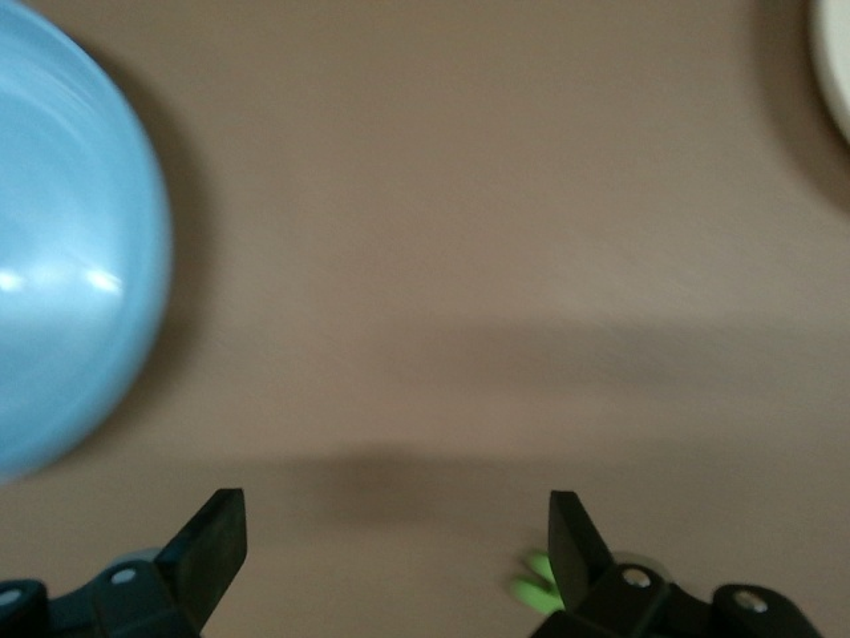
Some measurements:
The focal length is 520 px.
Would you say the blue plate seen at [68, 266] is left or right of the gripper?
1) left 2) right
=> 1
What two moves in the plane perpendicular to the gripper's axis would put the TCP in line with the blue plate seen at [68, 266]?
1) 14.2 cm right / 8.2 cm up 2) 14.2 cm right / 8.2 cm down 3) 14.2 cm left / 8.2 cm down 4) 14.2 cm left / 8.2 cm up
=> 4
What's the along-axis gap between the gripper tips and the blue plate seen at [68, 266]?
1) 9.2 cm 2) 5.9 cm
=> 2
